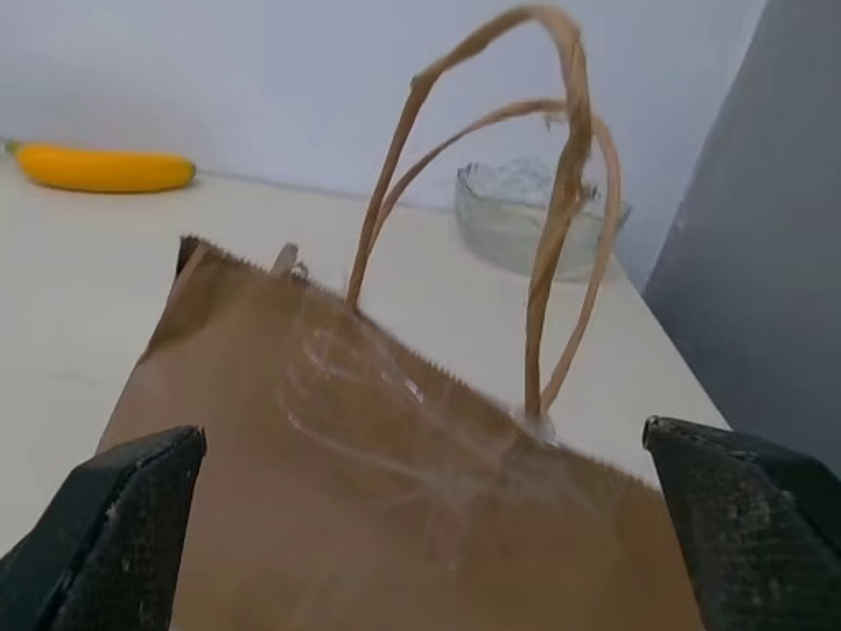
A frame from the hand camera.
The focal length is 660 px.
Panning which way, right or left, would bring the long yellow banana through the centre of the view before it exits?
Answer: Left.
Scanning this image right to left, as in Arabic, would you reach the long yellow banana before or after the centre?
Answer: After.
